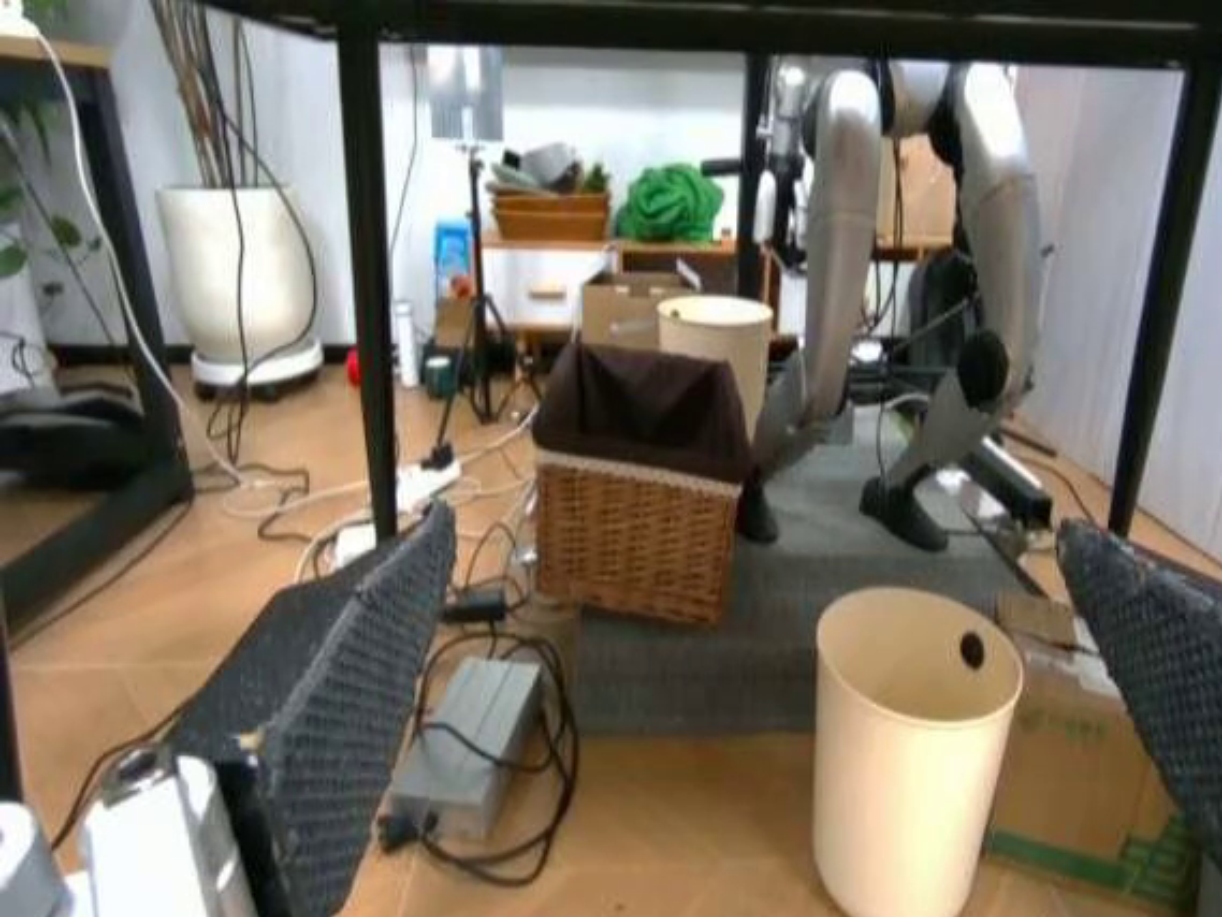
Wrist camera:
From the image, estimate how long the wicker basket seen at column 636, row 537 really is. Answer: 0.297 meters
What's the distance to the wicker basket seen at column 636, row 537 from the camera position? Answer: 1.053 meters
